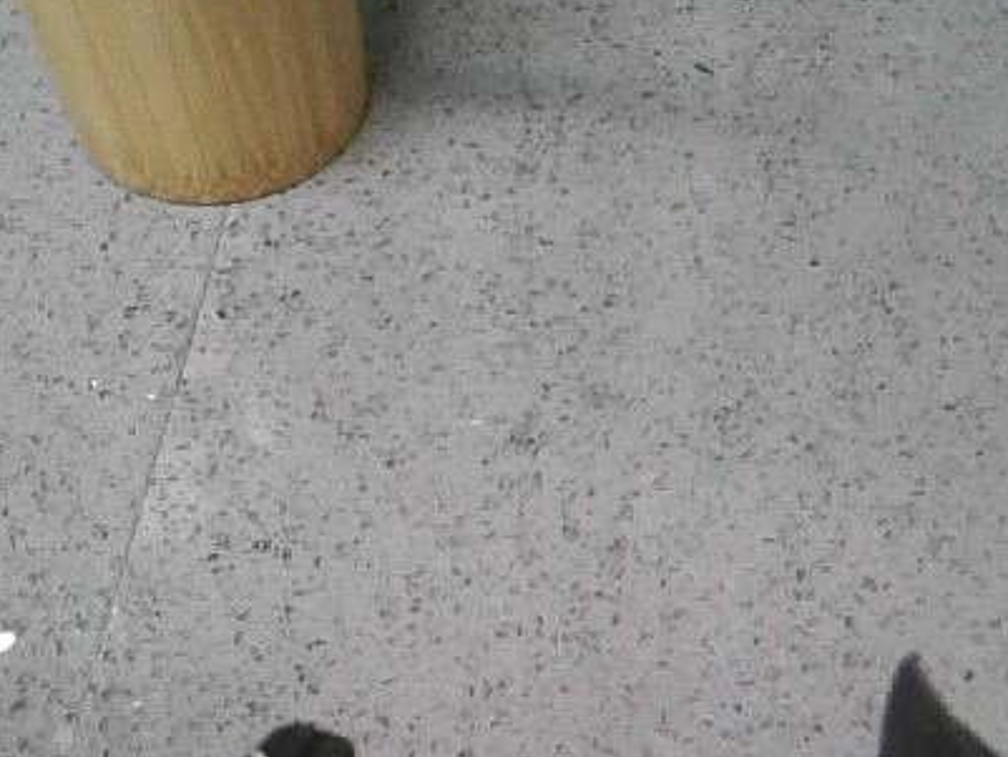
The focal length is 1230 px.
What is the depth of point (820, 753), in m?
0.258
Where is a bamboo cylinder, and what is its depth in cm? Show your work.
Position in the image: (194, 16)
Opposite edges: (43, 47), (360, 47)
Apparent size = 360 - 43 = 317 px
Actual size ~ 7.6 cm
Depth = focal length * actual size / apparent size = 1230 * 7.6 / 317 = 29.5 cm
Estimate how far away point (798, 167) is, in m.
0.339
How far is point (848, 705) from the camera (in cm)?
26.3
